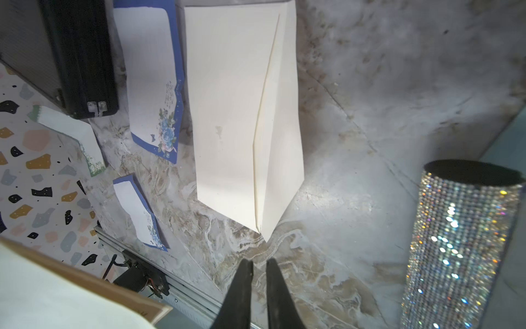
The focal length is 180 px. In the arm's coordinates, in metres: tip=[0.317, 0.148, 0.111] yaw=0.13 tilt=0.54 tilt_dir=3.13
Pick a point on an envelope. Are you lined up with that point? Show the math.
Envelope: pixel (242, 73)
Going straight down, the gripper lands at: (315, 183)
Offset right in the image ≈ -0.079 m
Offset up in the image ≈ 0.090 m
Image right, in the arm's axes = (cos(yaw), sin(yaw)) = (cos(0.13), sin(0.13)) = (0.992, 0.130)
Image up, in the arm's axes = (-sin(yaw), cos(yaw)) = (-0.130, 0.992)
Move = offset right × image right + offset up × image up = -0.079 × (0.992, 0.130) + 0.090 × (-0.130, 0.992) = (-0.090, 0.079) m
Target = tip + move = (0.317, 0.148) + (-0.090, 0.079) = (0.227, 0.227) m
Distance to move = √((-0.090)² + 0.079²) = 0.120 m
Lined up (within 0.02 m)? 0.120 ≥ 0.02, so no
